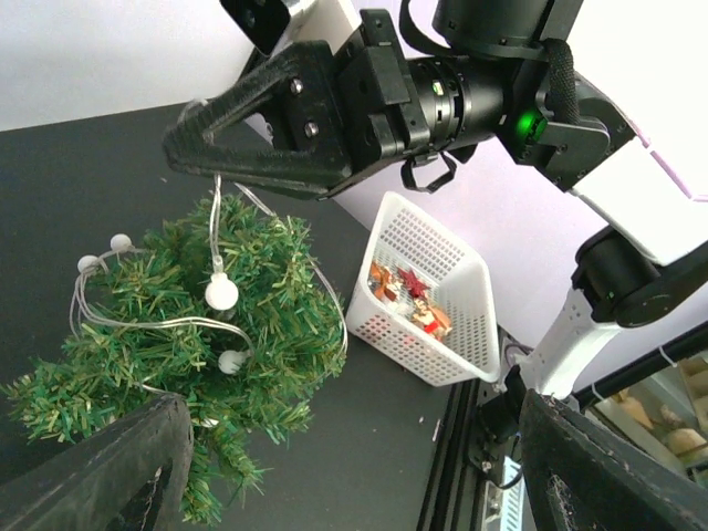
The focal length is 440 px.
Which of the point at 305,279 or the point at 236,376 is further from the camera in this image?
the point at 236,376

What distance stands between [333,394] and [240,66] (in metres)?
0.692

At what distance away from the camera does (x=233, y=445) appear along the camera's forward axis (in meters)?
0.302

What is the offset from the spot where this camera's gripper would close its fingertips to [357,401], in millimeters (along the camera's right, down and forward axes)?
(2, 148, 501)

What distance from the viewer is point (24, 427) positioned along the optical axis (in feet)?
1.186

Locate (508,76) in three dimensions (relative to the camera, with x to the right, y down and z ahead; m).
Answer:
(0.093, -0.116, 0.263)

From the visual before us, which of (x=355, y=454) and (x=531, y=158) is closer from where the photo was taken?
(x=531, y=158)

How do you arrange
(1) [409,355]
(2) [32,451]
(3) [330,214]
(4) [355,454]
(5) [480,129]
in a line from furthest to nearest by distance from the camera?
(3) [330,214] > (1) [409,355] > (4) [355,454] > (2) [32,451] > (5) [480,129]

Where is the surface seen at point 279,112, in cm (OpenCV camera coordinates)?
(-3.9, -7.9, 22.0)

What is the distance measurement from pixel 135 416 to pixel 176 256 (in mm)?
230

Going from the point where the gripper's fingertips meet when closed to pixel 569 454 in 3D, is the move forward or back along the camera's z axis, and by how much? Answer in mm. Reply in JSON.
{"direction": "back", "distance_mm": 21}

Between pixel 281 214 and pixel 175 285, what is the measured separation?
1.658 ft

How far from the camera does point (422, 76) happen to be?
0.755 feet

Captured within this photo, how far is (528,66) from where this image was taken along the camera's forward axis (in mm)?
254

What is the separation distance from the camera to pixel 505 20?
0.723 feet

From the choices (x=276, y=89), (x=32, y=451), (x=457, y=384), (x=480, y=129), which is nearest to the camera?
(x=276, y=89)

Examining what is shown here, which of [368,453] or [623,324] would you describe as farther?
[368,453]

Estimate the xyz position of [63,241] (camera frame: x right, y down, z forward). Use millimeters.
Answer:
(-332, -31, 490)

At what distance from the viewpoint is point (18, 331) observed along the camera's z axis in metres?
0.405

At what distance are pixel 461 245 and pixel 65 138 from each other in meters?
0.693

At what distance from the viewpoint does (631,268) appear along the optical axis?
0.418m

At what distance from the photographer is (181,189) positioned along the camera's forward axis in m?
0.659

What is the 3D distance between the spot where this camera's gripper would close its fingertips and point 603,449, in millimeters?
48

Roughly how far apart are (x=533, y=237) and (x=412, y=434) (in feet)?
1.579

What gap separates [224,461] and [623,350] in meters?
0.889

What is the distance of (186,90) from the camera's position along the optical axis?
798 millimetres

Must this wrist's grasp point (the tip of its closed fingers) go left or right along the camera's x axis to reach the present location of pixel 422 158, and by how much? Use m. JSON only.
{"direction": "right", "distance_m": 0.038}
